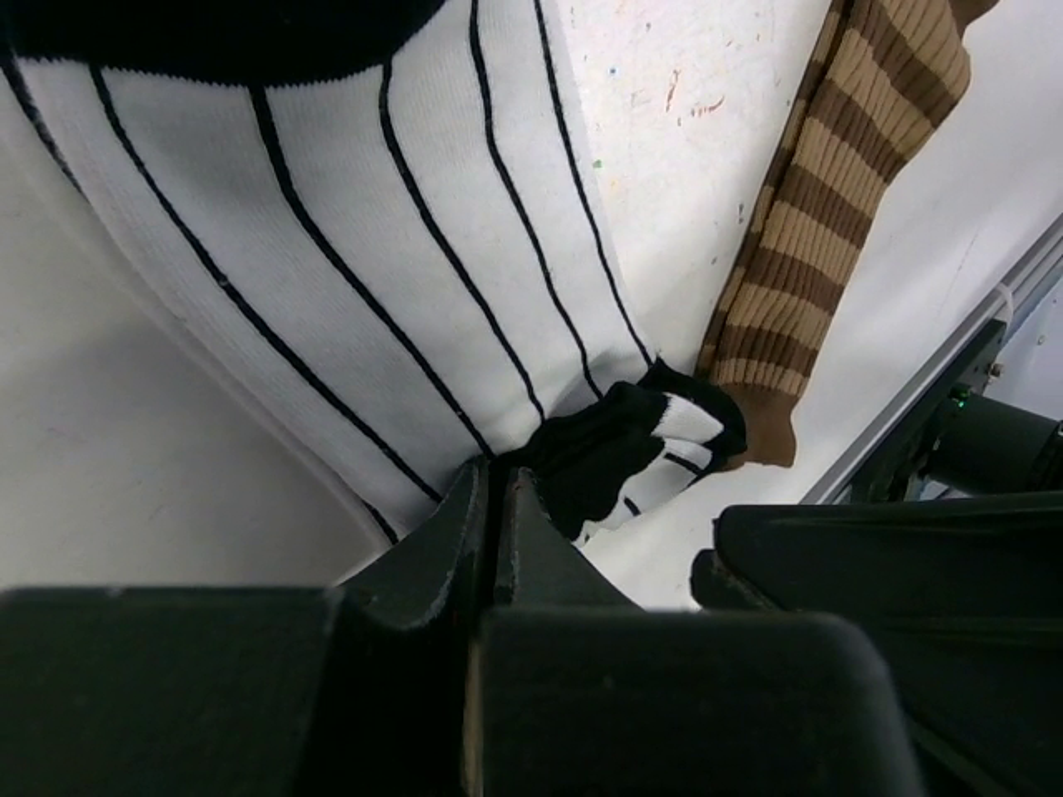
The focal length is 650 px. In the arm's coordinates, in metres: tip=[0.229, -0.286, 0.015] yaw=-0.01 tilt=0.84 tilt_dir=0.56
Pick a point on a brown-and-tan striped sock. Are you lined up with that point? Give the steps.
Brown-and-tan striped sock: at (887, 73)
Where the gripper would land, going straight down: (485, 468)
Gap right in the picture: about 0.153 m
Gap up in the picture: about 0.086 m
Picture right, in the arm's axes = (cos(yaw), sin(yaw)) = (cos(-0.01), sin(-0.01)) = (1.000, -0.010)
Picture up, in the arm's axes = (-sin(yaw), cos(yaw)) = (0.010, 1.000)
Move = gap right * picture right + gap up * picture up = 0.153 * (1.000, -0.010) + 0.086 * (0.010, 1.000) = (0.154, 0.084) m
New position = tip + move = (0.229, -0.286) + (0.154, 0.084) = (0.383, -0.202) m
Distance to move = sqrt(0.154^2 + 0.084^2) = 0.175 m
Lined up (within 0.02 m)? 0.175 >= 0.02, so no
